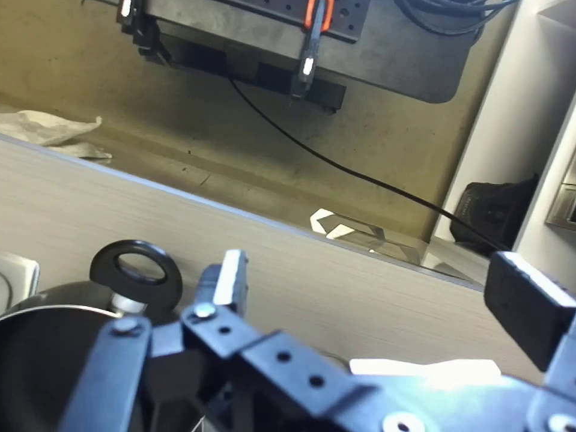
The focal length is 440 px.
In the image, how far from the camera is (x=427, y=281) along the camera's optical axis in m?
0.524

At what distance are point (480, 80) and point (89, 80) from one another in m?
1.354

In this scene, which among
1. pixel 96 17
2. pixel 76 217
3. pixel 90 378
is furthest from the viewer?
pixel 96 17

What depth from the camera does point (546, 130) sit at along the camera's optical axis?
4.399ft

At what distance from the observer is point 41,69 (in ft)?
4.853

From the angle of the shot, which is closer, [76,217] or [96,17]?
[76,217]

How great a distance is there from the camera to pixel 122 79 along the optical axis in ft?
4.924

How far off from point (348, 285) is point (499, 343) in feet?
0.669

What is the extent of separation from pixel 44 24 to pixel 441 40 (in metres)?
1.415

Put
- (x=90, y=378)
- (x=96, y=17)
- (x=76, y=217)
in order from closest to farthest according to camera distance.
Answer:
(x=90, y=378)
(x=76, y=217)
(x=96, y=17)

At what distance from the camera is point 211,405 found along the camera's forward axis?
0.111m

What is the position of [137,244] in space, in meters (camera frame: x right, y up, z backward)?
(-0.132, -0.025, -0.384)

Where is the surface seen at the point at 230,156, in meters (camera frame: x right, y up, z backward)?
(-0.204, 0.213, -1.571)

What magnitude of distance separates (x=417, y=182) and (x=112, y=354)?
1.628 metres

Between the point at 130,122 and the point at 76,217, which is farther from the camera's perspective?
the point at 130,122

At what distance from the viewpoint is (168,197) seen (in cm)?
48.9

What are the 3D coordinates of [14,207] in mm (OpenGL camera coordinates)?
(-299, 9, -478)

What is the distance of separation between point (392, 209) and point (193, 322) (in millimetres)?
1588

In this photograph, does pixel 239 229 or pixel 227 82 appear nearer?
pixel 239 229

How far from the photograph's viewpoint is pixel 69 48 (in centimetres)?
147.4

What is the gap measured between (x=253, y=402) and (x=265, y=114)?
152.1cm

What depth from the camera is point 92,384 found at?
8.8cm

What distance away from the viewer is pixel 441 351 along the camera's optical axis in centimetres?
53.9
